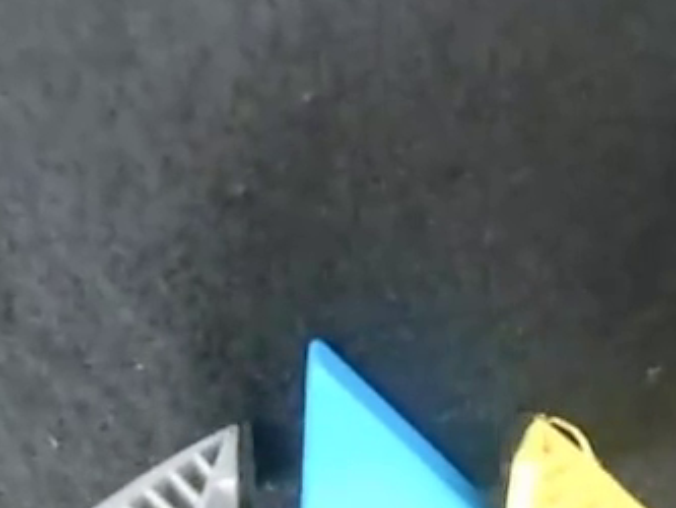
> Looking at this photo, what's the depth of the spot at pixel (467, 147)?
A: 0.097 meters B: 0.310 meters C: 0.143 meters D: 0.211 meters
A
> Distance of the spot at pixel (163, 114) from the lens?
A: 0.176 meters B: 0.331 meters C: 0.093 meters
C
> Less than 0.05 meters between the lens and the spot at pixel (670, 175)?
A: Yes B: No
B
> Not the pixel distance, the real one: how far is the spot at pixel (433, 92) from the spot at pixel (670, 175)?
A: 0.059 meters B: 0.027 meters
B
